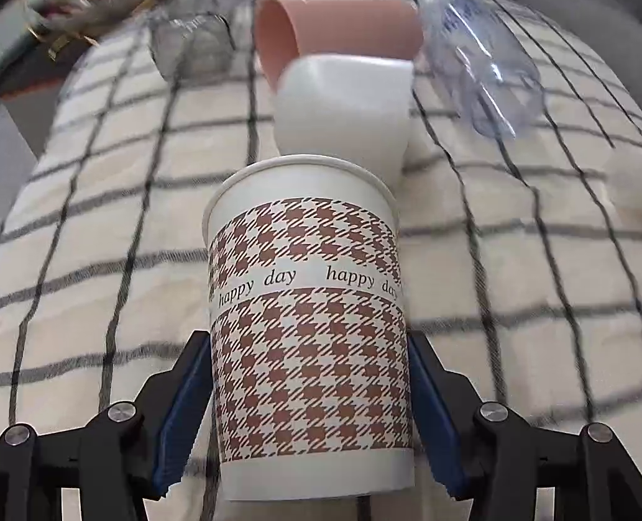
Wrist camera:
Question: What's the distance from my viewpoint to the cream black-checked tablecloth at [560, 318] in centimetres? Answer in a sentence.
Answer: That's 16.6 cm.

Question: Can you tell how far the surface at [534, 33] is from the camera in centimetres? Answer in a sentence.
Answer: The camera is 33.6 cm from the surface at [534, 33].

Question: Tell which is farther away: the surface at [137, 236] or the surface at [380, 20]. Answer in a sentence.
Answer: The surface at [380, 20], it's more distant.

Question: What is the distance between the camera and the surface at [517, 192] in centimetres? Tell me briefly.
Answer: 20.8 cm, roughly.

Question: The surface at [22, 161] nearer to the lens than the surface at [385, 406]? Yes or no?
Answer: No.

